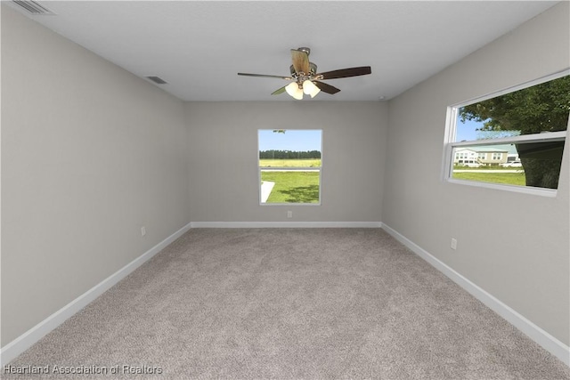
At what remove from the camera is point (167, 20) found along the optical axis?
68.8 inches

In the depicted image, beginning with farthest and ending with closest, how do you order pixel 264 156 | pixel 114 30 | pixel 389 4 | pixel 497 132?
pixel 264 156
pixel 497 132
pixel 114 30
pixel 389 4

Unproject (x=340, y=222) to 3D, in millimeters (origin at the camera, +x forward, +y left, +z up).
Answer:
(4637, -1092, -629)

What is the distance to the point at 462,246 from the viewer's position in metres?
2.50

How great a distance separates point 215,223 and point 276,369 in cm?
340

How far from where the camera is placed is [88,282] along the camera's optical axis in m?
2.23

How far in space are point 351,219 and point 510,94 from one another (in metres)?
2.99

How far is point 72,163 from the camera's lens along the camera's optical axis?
2051mm

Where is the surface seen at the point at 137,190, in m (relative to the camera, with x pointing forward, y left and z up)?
(2.96, 1.85, 0.00)

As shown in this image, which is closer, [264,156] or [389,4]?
[389,4]

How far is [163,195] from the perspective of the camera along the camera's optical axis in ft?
11.8

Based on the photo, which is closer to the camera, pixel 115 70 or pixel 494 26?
pixel 494 26

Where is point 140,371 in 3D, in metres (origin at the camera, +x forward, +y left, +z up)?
(1.50, 0.92, -1.15)

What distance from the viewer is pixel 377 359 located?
159cm

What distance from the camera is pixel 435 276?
2.69 metres

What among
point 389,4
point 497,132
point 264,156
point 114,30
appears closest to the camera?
point 389,4

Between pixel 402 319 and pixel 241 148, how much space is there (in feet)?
11.6

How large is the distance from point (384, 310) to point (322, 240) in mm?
1827

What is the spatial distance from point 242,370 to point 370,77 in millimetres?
3281

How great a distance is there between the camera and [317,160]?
4.49 meters

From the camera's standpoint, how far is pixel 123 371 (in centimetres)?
150

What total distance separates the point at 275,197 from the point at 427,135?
5873mm
